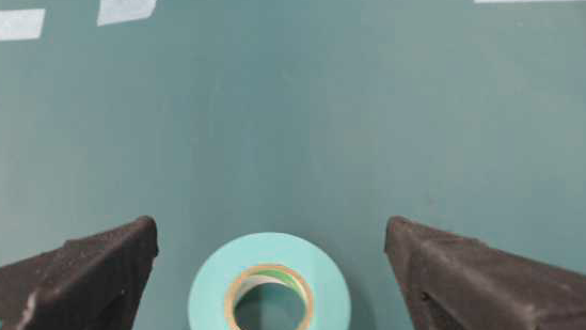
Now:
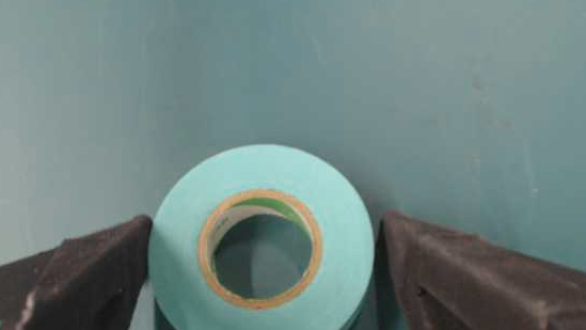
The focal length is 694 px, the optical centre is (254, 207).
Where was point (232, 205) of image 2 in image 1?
[248, 274]
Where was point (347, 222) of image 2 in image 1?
[331, 289]
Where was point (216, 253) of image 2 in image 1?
[236, 308]
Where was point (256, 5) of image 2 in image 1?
[267, 132]
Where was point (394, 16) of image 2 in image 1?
[367, 144]
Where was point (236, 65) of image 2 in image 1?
[252, 174]
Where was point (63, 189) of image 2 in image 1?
hidden
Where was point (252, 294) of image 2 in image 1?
out of view
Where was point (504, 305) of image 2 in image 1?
on the gripper
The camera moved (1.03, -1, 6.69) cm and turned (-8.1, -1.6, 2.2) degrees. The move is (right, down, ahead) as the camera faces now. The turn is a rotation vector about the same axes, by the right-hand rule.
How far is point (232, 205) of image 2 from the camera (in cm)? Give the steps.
Match in image 1: (248, 274)
Lens distortion: small
Without the rotation = (248, 274) rotated by (8.1, 1.6, -2.2) degrees = (268, 175)
Parallax in x = 268 − 232 = 36 px
Pixels from centre = 268 − 254 = 14 px
Depth = (focal length × move right − pixels from centre × move ahead) / parallax = (694 × 1.03 − 14 × 6.69) / 36 = (714.82 − 93.66) / 36 = 621.16 / 36 = 17.3 cm
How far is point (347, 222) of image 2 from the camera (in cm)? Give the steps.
Match in image 1: (331, 289)
Lens distortion: small
Without the rotation = (331, 289) rotated by (8.1, 1.6, -2.2) degrees = (351, 187)
Parallax in y = 187 − 222 = -35 px
Pixels from centre = 187 − 207 = -20 px
Depth = (focal length × move down − pixels from centre × move ahead) / parallax = (694 × (-1) − (-20) × 6.69) / (-35) = (-694 − (-133.8)) / (-35) = -560.2 / (-35) = 16.0 cm
